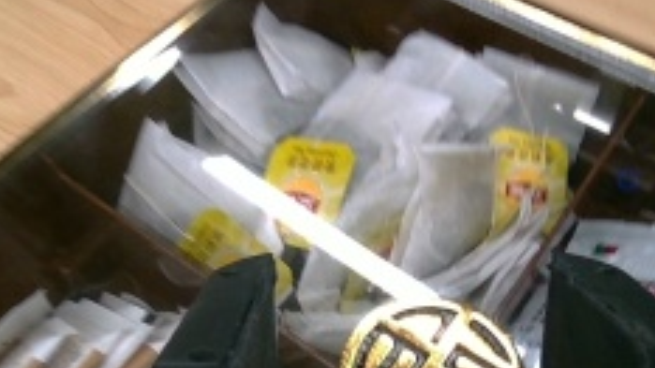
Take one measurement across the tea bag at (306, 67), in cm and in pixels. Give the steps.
Actual size ≈ 3.0 cm
Endpoints: (256, 41), (336, 83)
Apparent size = √((336 − 256)² + (83 − 41)²) = 90 px
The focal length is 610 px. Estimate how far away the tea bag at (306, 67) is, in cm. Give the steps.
Distance = focal length × actual size / apparent size = 610 × 3.0 / 90 = 20.3 cm
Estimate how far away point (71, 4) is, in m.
0.283
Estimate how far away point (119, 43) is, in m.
0.270
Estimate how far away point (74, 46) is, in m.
0.269
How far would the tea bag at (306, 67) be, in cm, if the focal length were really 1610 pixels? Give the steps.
Distance = focal length × actual size / apparent size = 1610 × 3.0 / 90 = 53.7 cm
